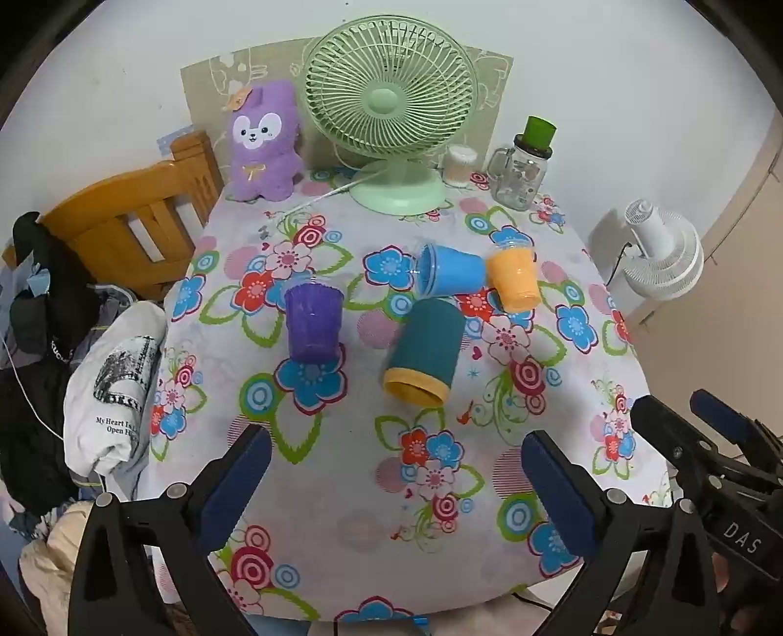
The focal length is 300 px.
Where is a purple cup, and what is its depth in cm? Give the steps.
Location: (313, 321)
Edges: (286, 321), (341, 325)
Apparent size = √((341 - 286)² + (325 - 321)²) = 55 px
Real size ≈ 5.9 cm
Depth = focal length · real size / apparent size = 300 · 5.9 / 55 = 32.2 cm
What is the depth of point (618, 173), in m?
0.55
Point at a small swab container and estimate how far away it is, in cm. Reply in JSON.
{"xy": [459, 165], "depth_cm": 48.8}
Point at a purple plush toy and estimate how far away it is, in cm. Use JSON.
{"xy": [264, 142], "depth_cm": 38.1}
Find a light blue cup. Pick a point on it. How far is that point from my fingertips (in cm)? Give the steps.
Where the fingertips would meet: at (393, 418), depth ≈ 13.1 cm
Light blue cup: at (450, 269), depth ≈ 34.5 cm
Forward = object depth - fingertip depth = 34.5 - 13.1 = 21.4 cm
Right of the fingertips ≈ 6.7 cm
Down from the fingertips ≈ -11.8 cm
Total distance = √(forward² + right² + down²) = √(21.4² + 6.7² + (-11.8)²) = 25.3 cm
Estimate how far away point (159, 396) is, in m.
0.29
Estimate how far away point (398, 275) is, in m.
0.41
